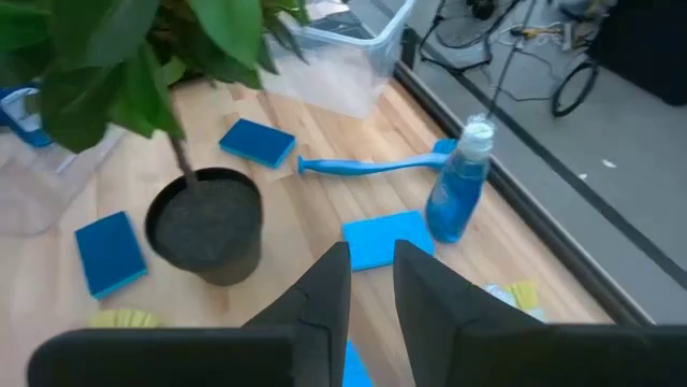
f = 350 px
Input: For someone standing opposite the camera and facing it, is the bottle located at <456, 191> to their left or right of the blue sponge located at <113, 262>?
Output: left
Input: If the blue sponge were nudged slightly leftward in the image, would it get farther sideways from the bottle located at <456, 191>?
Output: yes
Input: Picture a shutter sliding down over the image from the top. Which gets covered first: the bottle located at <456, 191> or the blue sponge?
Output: the bottle
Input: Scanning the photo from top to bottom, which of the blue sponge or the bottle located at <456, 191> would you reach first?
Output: the bottle
